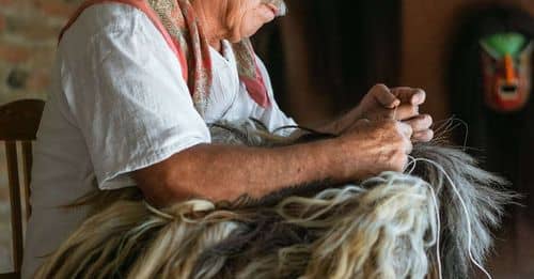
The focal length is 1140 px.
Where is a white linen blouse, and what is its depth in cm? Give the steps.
Position in the image: (119, 117)
Opposite edges: (22, 266), (225, 42)
Span in the image = sqrt((225 - 22)^2 + (266 - 42)^2) = 302 px
Real span ≈ 40.4 cm
Distance = focal length * real span / span in the image = 1140 * 40.4 / 302 = 152.5 cm
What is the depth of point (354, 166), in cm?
153.6
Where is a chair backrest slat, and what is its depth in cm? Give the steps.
Position in the image: (15, 202)
Opposite edges: (11, 141), (18, 270)
Span in the image = sqrt((18 - 11)^2 + (270 - 141)^2) = 129 px
Real span ≈ 22.0 cm
Distance = focal length * real span / span in the image = 1140 * 22.0 / 129 = 194.4 cm
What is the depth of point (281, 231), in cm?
145.8
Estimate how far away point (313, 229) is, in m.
1.47
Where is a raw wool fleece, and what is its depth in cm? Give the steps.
Position in the image: (296, 227)
Opposite edges: (40, 268), (511, 198)
Span in the image = sqrt((511 - 40)^2 + (268 - 198)^2) = 476 px
Real span ≈ 61.2 cm
Distance = focal length * real span / span in the image = 1140 * 61.2 / 476 = 146.6 cm
